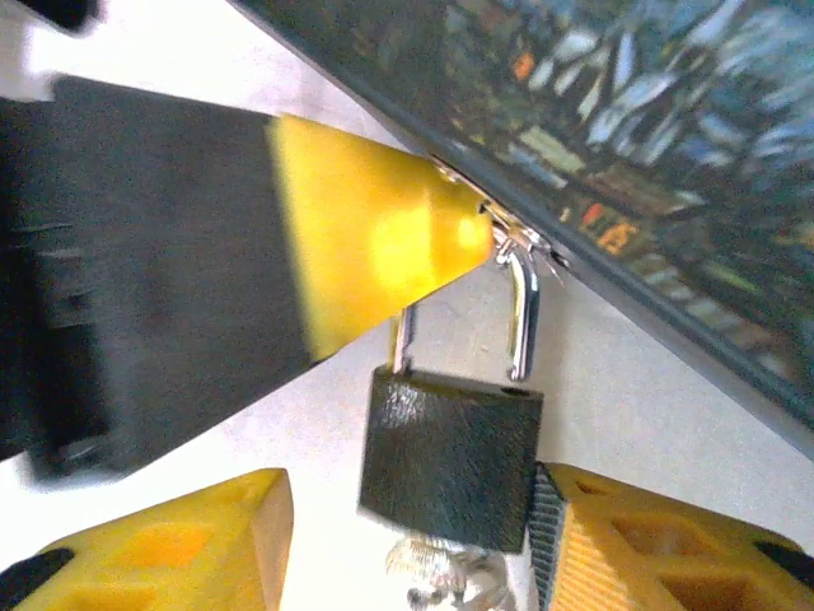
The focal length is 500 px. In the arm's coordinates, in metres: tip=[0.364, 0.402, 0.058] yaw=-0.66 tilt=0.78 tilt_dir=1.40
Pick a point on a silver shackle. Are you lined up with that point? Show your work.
Silver shackle: at (524, 312)
Going straight down, the gripper lands at: (409, 495)
Error right in the image ≈ 0.023 m
Error up in the image ≈ 0.032 m
Image right, in the arm's axes = (cos(yaw), sin(yaw)) = (cos(-0.66), sin(-0.66)) = (0.790, -0.613)
Image up, in the arm's axes = (-sin(yaw), cos(yaw)) = (0.613, 0.790)
Move = error right * image right + error up * image up = 0.023 * (0.790, -0.613) + 0.032 * (0.613, 0.790) = (0.038, 0.011) m
Target = tip + move = (0.364, 0.402) + (0.038, 0.011) = (0.402, 0.413) m
Distance to move = sqrt(0.038^2 + 0.011^2) = 0.040 m
Lined up (within 0.02 m)? 0.040 >= 0.02, so no
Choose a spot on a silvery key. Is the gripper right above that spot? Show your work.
Silvery key: at (439, 577)
Going straight down, the gripper lands at: (409, 495)
Error right in the image ≈ 0.002 m
Error up in the image ≈ -0.016 m
Image right, in the arm's axes = (cos(yaw), sin(yaw)) = (cos(-0.66), sin(-0.66)) = (0.790, -0.613)
Image up, in the arm's axes = (-sin(yaw), cos(yaw)) = (0.613, 0.790)
Move = error right * image right + error up * image up = 0.002 * (0.790, -0.613) + (-0.016) * (0.613, 0.790) = (-0.008, -0.014) m
Target = tip + move = (0.364, 0.402) + (-0.008, -0.014) = (0.356, 0.388) m
Distance to move = sqrt((-0.008)^2 + (-0.014)^2) = 0.016 m
Lined up (within 0.02 m)? 0.016 < 0.02, so yes
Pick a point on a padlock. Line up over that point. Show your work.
Padlock: at (452, 465)
Going straight down, the gripper lands at: (409, 495)
Error right in the image ≈ 0.009 m
Error up in the image ≈ 0.006 m
Image right, in the arm's axes = (cos(yaw), sin(yaw)) = (cos(-0.66), sin(-0.66)) = (0.790, -0.613)
Image up, in the arm's axes = (-sin(yaw), cos(yaw)) = (0.613, 0.790)
Move = error right * image right + error up * image up = 0.009 * (0.790, -0.613) + 0.006 * (0.613, 0.790) = (0.011, -0.001) m
Target = tip + move = (0.364, 0.402) + (0.011, -0.001) = (0.375, 0.401) m
Distance to move = sqrt(0.011^2 + (-0.001)^2) = 0.011 m
Lined up already (within 0.02 m)? 0.011 < 0.02, so yes
